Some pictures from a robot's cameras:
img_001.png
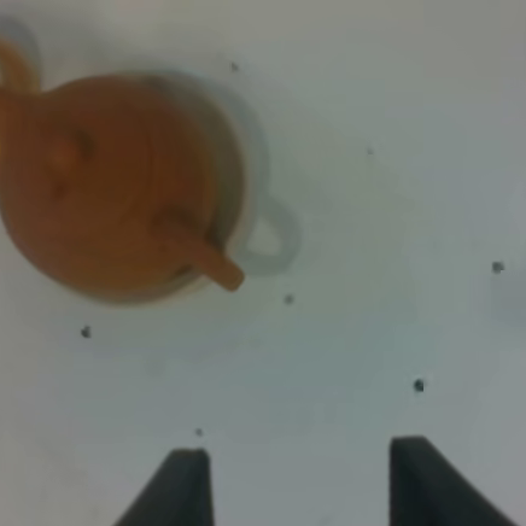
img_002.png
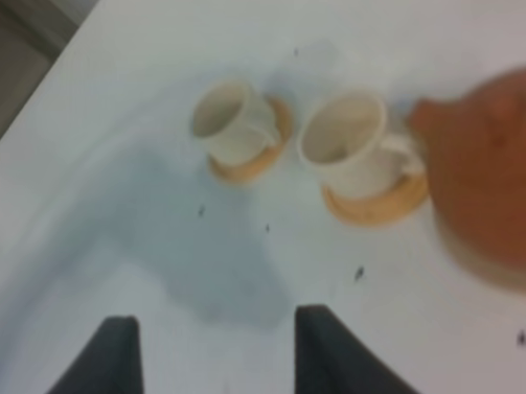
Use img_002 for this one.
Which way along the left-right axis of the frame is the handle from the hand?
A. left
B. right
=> B. right
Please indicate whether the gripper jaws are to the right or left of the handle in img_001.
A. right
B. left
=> A. right
